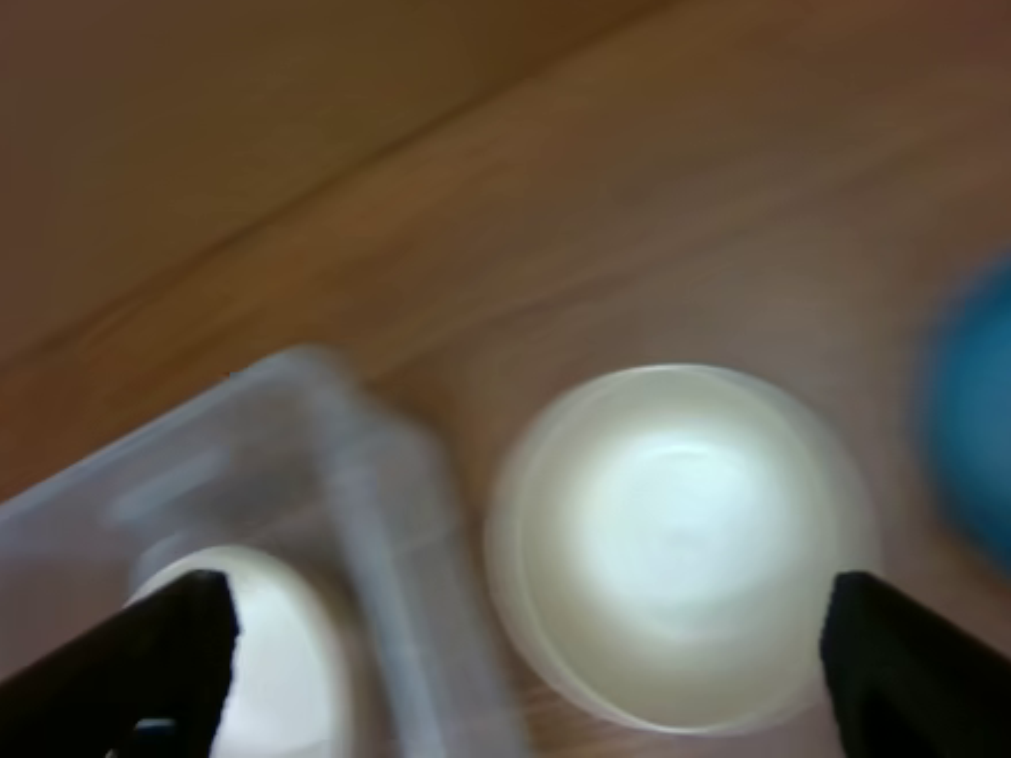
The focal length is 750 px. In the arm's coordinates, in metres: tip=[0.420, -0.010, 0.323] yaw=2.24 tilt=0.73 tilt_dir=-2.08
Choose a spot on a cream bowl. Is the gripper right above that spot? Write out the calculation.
Cream bowl: pixel (678, 520)
Going straight down, the gripper lands at: (722, 544)
Error right in the image ≈ -0.023 m
Error up in the image ≈ 0.013 m
Image right, in the arm's axes = (cos(yaw), sin(yaw)) = (cos(2.24), sin(2.24)) = (-0.620, 0.784)
Image up, in the arm's axes = (-sin(yaw), cos(yaw)) = (-0.784, -0.620)
Move = error right × image right + error up × image up = -0.023 × (-0.620, 0.784) + 0.013 × (-0.784, -0.620) = (0.004, -0.026) m
New position = tip + move = (0.420, -0.010) + (0.004, -0.026) = (0.424, -0.036) m
Length of the move = √(0.004² + (-0.026)²) = 0.026 m
Lined up (within 0.02 m)? 0.026 ≥ 0.02, so no
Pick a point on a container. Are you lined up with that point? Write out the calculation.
Container: pixel (281, 467)
Going straight down, the gripper lands at: (722, 544)
Error right in the image ≈ -0.261 m
Error up in the image ≈ 0.043 m
Image right, in the arm's axes = (cos(yaw), sin(yaw)) = (cos(2.24), sin(2.24)) = (-0.620, 0.784)
Image up, in the arm's axes = (-sin(yaw), cos(yaw)) = (-0.784, -0.620)
Move = error right × image right + error up × image up = -0.261 × (-0.620, 0.784) + 0.043 × (-0.784, -0.620) = (0.128, -0.231) m
New position = tip + move = (0.420, -0.010) + (0.128, -0.231) = (0.548, -0.241) m
Length of the move = √(0.128² + (-0.231)²) = 0.264 m
Lined up (within 0.02 m)? 0.264 ≥ 0.02, so no
